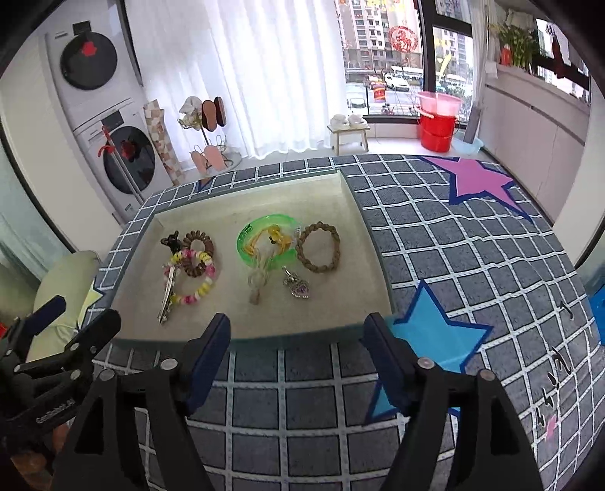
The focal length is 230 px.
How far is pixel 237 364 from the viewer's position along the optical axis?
17.7 centimetres

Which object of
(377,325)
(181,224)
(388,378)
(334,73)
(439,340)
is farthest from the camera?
(334,73)

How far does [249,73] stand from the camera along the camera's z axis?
125.0cm

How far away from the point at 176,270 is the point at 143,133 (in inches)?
66.70

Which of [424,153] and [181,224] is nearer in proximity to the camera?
[181,224]

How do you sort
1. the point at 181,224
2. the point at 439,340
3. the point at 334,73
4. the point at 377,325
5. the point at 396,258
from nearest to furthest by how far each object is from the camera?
the point at 377,325 → the point at 439,340 → the point at 396,258 → the point at 181,224 → the point at 334,73

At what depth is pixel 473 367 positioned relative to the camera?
133 mm

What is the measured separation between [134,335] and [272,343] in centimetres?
17.3

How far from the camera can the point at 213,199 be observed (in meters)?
0.305

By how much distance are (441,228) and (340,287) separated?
147 millimetres

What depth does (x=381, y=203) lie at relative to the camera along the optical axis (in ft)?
0.924

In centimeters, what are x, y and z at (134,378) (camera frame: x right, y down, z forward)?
(-5.9, 4.4, 6.2)

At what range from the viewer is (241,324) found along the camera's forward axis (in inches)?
7.87

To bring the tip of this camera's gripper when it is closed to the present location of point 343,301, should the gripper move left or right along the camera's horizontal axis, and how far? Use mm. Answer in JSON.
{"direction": "right", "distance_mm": 41}

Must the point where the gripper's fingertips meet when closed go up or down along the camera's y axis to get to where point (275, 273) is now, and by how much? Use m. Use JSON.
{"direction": "up", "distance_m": 0.021}

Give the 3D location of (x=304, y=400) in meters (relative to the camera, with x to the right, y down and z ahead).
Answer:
(0.006, 0.107, 0.150)

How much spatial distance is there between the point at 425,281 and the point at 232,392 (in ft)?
0.653

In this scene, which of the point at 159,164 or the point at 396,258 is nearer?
the point at 396,258

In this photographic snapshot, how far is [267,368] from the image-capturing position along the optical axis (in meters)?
0.172

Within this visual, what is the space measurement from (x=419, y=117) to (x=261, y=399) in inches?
81.46

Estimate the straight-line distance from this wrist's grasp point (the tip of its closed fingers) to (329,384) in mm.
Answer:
69

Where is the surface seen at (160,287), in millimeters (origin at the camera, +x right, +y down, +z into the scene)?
(-163, 36, 245)

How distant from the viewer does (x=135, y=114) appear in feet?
3.714

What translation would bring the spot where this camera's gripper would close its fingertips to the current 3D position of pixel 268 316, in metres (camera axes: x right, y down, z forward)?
(-0.026, 0.016, 0.072)

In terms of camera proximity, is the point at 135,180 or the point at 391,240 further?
the point at 135,180

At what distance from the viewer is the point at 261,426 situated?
0.458ft

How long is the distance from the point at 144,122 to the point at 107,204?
70.4 centimetres
